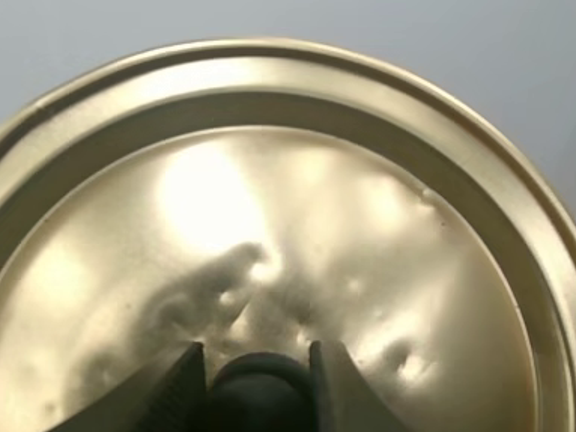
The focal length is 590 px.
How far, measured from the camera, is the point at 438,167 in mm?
143

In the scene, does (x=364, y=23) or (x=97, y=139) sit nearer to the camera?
(x=97, y=139)

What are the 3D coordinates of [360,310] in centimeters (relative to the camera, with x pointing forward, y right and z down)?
(14.2, 1.8, 2.3)

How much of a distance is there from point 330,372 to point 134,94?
8.4cm

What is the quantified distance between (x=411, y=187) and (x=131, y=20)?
1.028 feet

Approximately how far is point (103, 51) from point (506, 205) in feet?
1.10

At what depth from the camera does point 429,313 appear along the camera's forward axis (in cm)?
14.2

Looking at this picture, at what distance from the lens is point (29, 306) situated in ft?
0.47

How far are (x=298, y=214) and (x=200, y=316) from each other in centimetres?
3.4

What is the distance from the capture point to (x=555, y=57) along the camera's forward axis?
499 millimetres

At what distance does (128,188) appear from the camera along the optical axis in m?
0.15

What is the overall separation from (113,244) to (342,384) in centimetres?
7.5

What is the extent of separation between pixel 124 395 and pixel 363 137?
0.09 m

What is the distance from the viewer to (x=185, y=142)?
151mm

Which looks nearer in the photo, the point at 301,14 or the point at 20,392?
the point at 20,392

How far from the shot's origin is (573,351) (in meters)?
0.13

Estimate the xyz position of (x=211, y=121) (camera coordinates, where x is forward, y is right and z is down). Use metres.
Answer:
(0.150, -0.019, -0.024)

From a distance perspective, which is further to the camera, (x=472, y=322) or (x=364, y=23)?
(x=364, y=23)

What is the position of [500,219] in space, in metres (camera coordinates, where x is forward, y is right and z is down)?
(0.139, 0.051, 0.001)

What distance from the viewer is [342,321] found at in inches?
5.59

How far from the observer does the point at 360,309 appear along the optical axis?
0.14m
